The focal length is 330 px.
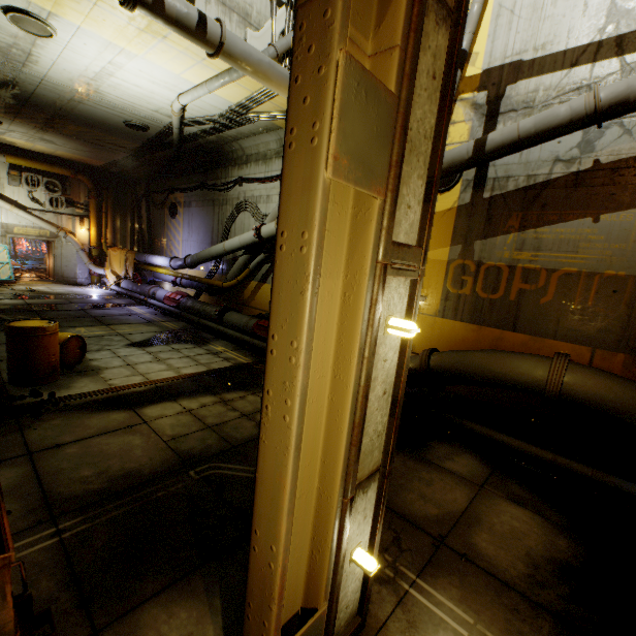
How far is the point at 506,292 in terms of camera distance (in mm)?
7187

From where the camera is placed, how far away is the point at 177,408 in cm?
616

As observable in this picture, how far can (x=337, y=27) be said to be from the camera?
127 centimetres

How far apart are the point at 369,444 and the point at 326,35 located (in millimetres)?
2240

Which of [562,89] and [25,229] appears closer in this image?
[562,89]

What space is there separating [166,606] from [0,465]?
3159 mm

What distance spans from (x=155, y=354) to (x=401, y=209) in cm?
875

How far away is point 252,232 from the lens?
11030 mm

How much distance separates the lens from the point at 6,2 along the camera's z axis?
6.34 meters

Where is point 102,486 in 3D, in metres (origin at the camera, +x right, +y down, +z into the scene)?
(-2.63, 2.06, 3.99)

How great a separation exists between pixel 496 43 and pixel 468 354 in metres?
6.61

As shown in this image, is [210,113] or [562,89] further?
[210,113]

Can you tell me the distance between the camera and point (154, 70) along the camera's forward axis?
8231mm

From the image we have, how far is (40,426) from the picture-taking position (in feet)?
16.6

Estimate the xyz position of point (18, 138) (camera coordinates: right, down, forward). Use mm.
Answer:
(-14341, -8558, 15803)

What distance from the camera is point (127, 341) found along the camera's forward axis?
9.95 m

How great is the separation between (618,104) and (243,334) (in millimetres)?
10476

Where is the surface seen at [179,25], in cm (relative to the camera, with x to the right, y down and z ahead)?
(-235, -495, 563)

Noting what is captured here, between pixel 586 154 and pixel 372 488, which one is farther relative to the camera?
pixel 586 154

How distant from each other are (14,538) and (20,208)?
21599 mm

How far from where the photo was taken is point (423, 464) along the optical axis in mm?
5260

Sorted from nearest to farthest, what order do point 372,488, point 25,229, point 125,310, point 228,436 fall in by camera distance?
point 372,488 → point 228,436 → point 125,310 → point 25,229

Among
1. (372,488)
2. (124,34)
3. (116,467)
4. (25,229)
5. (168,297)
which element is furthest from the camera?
(25,229)
